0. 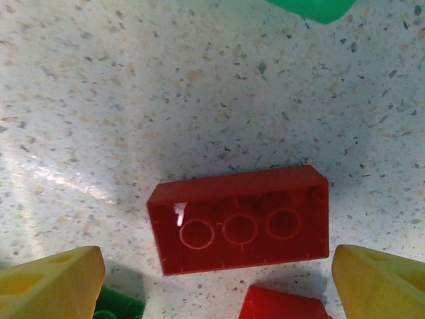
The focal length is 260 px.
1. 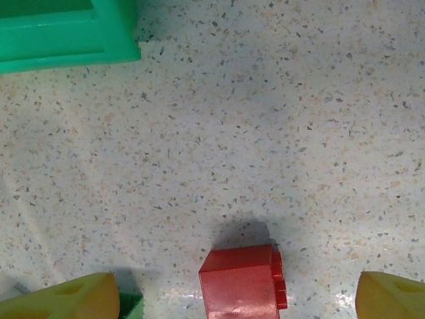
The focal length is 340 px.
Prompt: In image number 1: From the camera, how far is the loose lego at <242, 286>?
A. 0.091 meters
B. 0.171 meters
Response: B.

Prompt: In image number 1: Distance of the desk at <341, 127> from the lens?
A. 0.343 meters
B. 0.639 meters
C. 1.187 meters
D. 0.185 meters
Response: D.

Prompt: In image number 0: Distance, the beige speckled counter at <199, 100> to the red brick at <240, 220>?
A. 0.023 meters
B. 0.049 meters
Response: B.

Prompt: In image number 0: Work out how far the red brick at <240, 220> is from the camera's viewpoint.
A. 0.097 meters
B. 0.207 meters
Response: A.

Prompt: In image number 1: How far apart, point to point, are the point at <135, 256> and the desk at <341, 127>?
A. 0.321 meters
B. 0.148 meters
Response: B.

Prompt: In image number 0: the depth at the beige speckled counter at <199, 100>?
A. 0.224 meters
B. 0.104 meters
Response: B.

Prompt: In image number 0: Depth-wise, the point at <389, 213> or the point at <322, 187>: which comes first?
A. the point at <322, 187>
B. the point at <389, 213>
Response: A.

